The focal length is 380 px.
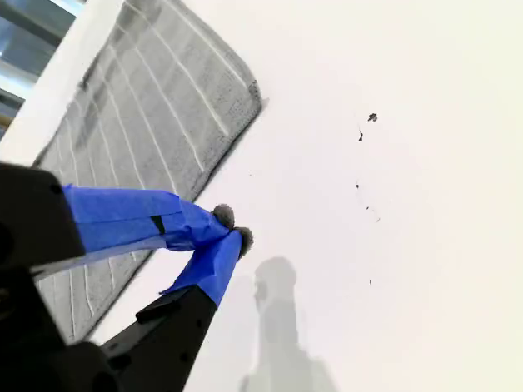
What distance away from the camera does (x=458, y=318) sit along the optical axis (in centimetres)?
10.8

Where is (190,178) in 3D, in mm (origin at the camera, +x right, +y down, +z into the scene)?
(-43, -11, 227)

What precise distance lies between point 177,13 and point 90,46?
24.9 centimetres

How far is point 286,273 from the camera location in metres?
0.16

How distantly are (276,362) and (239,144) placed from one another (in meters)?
0.11

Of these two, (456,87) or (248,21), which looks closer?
(456,87)

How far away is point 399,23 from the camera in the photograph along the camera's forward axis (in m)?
0.16

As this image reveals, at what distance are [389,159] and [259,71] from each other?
107mm

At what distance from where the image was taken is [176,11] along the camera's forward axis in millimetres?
321

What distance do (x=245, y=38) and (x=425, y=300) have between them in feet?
0.61

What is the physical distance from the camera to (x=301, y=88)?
185mm

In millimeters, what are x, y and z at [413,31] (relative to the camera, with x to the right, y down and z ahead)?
(60, -65, 149)

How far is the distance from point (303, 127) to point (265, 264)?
66 millimetres

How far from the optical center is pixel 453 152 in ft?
0.41

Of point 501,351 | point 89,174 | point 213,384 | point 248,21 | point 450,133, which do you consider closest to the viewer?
point 501,351

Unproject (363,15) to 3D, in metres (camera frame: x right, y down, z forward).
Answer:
(0.046, -0.082, 0.172)

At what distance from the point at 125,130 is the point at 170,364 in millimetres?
274

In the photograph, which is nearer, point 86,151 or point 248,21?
point 248,21

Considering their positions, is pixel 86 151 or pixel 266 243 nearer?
pixel 266 243

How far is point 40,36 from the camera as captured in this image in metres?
2.05

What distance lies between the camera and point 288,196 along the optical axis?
0.555 ft

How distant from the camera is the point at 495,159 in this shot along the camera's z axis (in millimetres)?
114

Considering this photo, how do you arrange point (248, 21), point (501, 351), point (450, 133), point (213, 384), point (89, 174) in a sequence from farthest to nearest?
point (89, 174), point (248, 21), point (213, 384), point (450, 133), point (501, 351)
